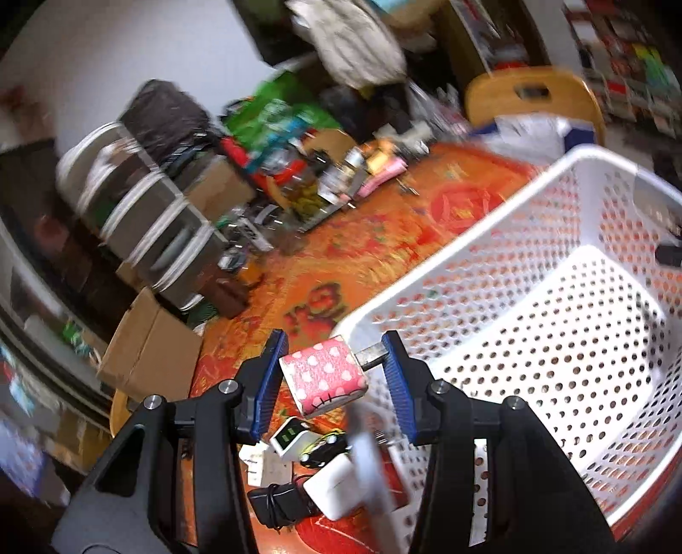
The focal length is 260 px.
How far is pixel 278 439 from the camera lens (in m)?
0.246

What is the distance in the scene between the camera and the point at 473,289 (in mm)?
210

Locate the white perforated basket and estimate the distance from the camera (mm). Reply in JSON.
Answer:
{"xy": [426, 294], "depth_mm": 200}

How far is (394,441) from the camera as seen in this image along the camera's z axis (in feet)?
0.499

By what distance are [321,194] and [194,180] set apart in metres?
0.610

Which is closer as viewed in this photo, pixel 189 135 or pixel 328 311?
pixel 328 311

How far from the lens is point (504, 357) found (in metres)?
0.206

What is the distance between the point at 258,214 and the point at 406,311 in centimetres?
55.7

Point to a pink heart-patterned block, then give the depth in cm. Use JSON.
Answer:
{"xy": [324, 379], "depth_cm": 9.9}

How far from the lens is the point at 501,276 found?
212 mm

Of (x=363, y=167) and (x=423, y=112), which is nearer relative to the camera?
(x=363, y=167)

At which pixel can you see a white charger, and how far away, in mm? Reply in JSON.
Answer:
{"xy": [337, 490], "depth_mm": 182}

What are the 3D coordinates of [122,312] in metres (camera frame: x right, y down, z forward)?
(-0.891, 0.183, 0.848)

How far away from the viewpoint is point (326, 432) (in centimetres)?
27.4

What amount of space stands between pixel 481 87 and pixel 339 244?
597mm

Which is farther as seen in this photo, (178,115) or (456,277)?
(178,115)

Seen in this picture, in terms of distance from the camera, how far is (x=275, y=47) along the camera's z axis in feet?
2.114

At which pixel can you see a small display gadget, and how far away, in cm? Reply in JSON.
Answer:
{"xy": [290, 439], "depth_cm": 24.1}

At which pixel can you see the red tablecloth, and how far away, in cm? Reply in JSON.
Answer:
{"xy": [341, 252], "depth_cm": 51.0}

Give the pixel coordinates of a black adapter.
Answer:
(277, 507)

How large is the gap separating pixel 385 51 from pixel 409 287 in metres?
0.767

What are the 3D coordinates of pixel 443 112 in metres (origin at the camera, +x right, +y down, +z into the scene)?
(0.373, -0.525, 0.713)

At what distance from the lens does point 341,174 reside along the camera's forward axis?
2.096 feet
